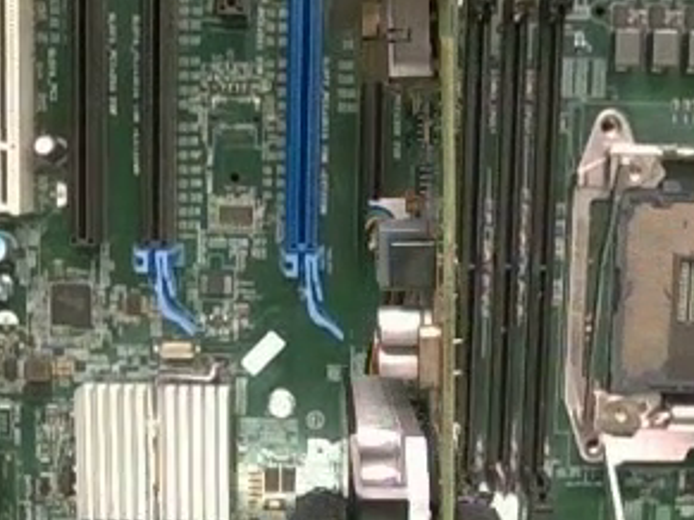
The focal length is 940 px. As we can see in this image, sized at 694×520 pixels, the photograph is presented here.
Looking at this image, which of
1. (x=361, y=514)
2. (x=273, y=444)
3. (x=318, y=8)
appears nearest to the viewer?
(x=361, y=514)

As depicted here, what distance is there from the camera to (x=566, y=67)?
0.870ft

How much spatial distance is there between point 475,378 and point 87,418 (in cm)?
11.2

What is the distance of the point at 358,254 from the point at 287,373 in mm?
41

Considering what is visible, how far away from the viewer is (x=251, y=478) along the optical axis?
0.278 m

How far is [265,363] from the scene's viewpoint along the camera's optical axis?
27.4 cm

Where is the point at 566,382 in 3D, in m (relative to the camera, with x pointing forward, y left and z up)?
(0.275, -0.064, -0.036)

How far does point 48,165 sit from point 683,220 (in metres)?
0.182

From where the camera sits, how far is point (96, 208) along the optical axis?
265 millimetres

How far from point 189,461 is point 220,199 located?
0.251 feet

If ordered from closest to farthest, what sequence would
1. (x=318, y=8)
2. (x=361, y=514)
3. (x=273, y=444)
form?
(x=361, y=514)
(x=318, y=8)
(x=273, y=444)

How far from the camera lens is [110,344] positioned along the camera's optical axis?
0.895 ft

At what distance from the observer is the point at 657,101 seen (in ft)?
0.875

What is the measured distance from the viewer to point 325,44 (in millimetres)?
263

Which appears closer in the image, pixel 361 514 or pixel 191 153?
pixel 361 514

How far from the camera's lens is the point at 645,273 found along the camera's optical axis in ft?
0.889

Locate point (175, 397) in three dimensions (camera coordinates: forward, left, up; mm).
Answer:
(272, 49, -39)

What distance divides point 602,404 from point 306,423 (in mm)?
86

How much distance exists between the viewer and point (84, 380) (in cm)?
27.4

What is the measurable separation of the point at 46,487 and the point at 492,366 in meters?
0.136

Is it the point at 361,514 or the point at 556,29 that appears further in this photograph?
the point at 556,29

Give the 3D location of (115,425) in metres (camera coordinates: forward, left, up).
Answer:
(0.270, 0.066, -0.047)

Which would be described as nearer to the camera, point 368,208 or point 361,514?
point 361,514
